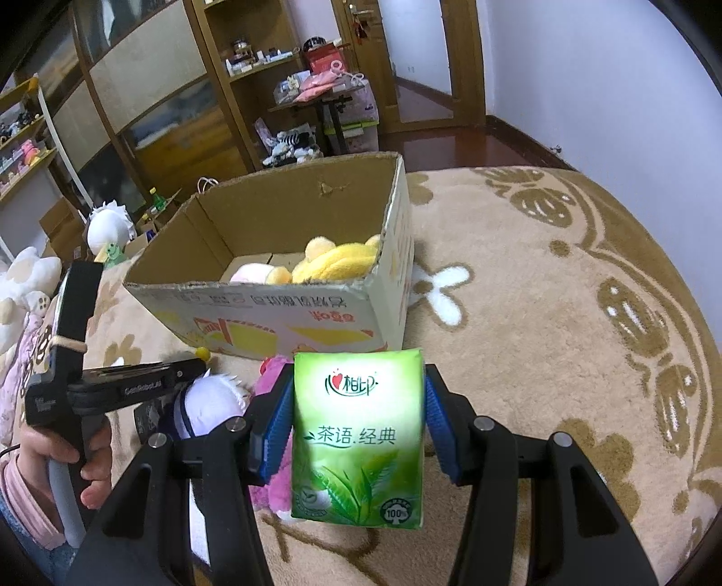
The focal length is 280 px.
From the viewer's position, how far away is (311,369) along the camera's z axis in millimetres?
100

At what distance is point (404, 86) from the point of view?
57.31 inches

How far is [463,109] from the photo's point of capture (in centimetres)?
153.5

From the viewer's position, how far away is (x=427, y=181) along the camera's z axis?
356 millimetres

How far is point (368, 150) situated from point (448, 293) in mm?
1418

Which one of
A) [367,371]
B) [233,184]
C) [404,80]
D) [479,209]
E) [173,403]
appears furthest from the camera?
[404,80]

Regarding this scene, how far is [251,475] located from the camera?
0.195 feet

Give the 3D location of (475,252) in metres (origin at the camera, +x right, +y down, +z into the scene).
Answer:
(0.115, -0.047, 0.259)

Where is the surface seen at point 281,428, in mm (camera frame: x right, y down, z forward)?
(-26, 43, 82)

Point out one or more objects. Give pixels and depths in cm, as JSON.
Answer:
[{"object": "green tissue pack", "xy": [359, 446], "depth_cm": 8.7}, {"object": "beige flowered carpet", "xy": [564, 316], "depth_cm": 19.0}, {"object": "small table", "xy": [327, 101], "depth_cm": 97.1}, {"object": "box", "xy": [280, 311], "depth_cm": 15.5}]

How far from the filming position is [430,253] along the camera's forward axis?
10.84 inches

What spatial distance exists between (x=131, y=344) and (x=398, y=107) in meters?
1.919

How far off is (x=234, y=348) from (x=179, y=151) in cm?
146.1

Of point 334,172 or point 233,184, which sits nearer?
point 334,172

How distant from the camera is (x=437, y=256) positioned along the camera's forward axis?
269 mm

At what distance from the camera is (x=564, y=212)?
27.4cm

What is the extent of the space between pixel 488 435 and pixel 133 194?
6.456 feet

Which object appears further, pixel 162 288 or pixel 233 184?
pixel 233 184
